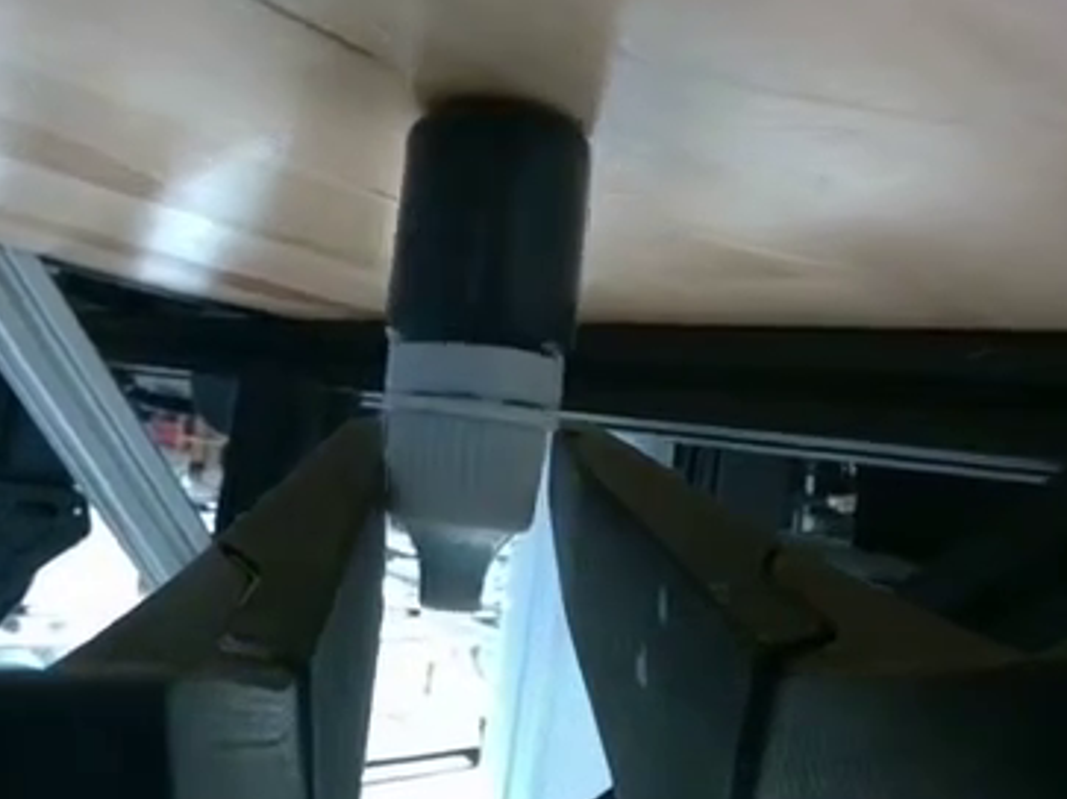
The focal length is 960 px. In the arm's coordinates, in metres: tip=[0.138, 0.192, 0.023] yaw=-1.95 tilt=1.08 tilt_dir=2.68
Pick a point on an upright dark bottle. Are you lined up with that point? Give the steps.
Upright dark bottle: pixel (486, 227)
Where the gripper would land if it went straight down: (534, 174)
Gap right in the picture ≈ -0.005 m
Gap up in the picture ≈ 0.016 m (as if seen from straight overhead; perspective puts the point's pixel below the landing spot)
Picture right, in the arm's axes = (cos(yaw), sin(yaw)) = (cos(-1.95), sin(-1.95)) = (-0.370, -0.929)
Picture up, in the arm's axes = (-sin(yaw), cos(yaw)) = (0.929, -0.370)
Move = gap right · picture right + gap up · picture up = -0.005 · (-0.370, -0.929) + 0.016 · (0.929, -0.370) = (0.017, -0.001) m
New position = tip + move = (0.138, 0.192) + (0.017, -0.001) = (0.155, 0.191) m
Length of the move = √(0.017² + (-0.001)²) = 0.017 m
Lined up (within 0.02 m)? 0.017 < 0.02, so yes
